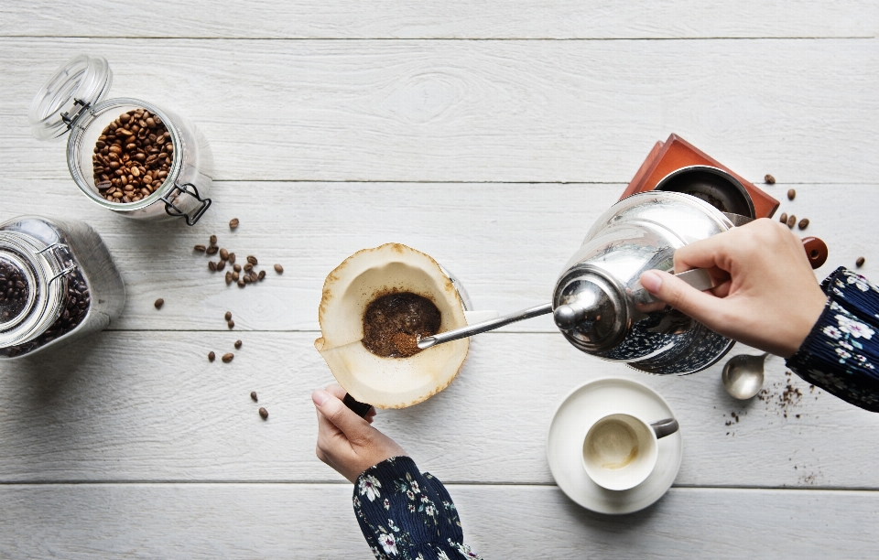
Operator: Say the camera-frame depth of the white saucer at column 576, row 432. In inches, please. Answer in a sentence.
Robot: The white saucer at column 576, row 432 lies at roughly 32 in from the camera.
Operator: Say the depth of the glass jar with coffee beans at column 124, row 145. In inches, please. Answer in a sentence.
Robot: The glass jar with coffee beans at column 124, row 145 lies at roughly 31 in from the camera.
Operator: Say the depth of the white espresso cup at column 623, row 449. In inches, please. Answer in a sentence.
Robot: The white espresso cup at column 623, row 449 lies at roughly 31 in from the camera.
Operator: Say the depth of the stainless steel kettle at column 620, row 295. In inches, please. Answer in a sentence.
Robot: The stainless steel kettle at column 620, row 295 lies at roughly 22 in from the camera.
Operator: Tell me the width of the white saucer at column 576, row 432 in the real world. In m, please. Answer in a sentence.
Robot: The real width of the white saucer at column 576, row 432 is roughly 0.13 m.
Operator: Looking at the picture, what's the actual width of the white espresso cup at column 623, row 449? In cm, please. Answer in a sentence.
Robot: The width of the white espresso cup at column 623, row 449 is 7 cm.
